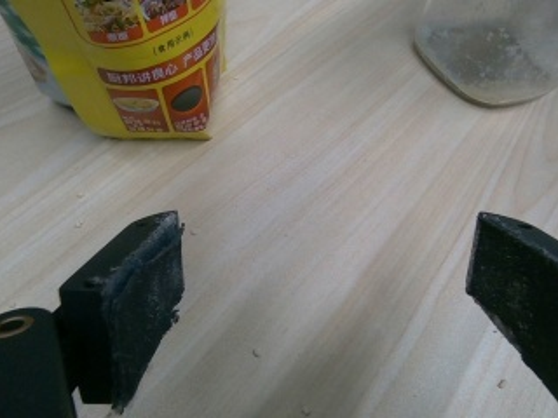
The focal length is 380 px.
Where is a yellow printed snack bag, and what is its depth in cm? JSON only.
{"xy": [128, 54], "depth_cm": 11.1}
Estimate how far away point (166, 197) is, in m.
0.149
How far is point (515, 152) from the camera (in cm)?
18.1
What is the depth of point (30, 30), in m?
0.105
